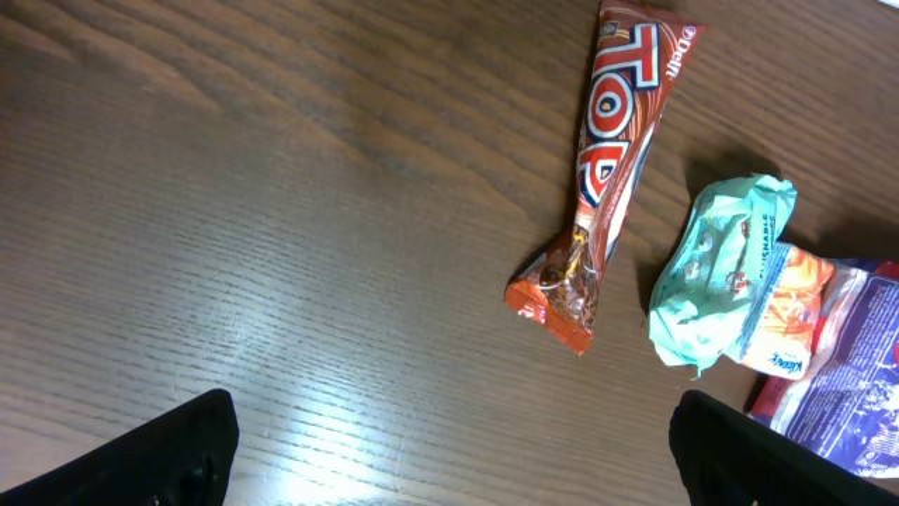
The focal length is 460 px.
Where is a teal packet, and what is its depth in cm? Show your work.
Pixel: (707, 293)
Edges: (673, 364), (762, 176)
Apparent size = √((762 − 673)² + (364 − 176)²) = 208 px
Physical size ≈ 11.2 cm
Distance = focal length × physical size / apparent size = 460 × 11.2 / 208 = 24.8 cm
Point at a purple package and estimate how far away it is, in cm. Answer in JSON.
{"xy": [832, 409], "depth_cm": 26.9}
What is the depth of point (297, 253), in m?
0.235
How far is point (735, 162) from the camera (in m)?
0.268
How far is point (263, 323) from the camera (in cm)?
23.9
